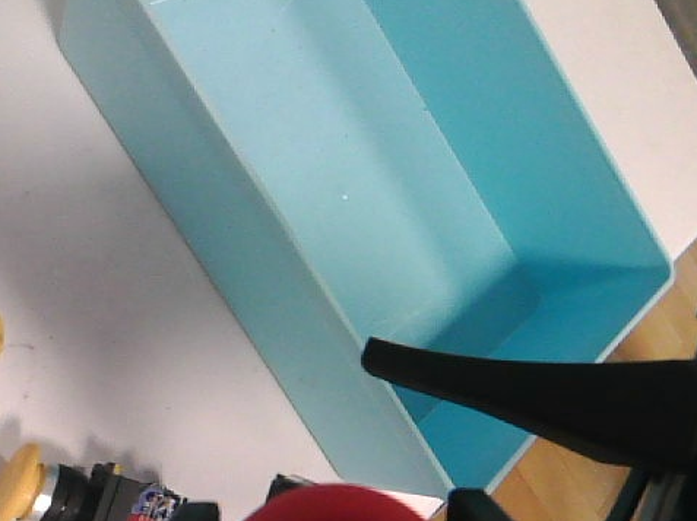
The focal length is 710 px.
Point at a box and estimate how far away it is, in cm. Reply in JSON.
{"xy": [376, 164], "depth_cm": 47.6}
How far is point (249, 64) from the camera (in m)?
0.436
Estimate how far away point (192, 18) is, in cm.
41.9
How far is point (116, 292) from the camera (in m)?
0.370
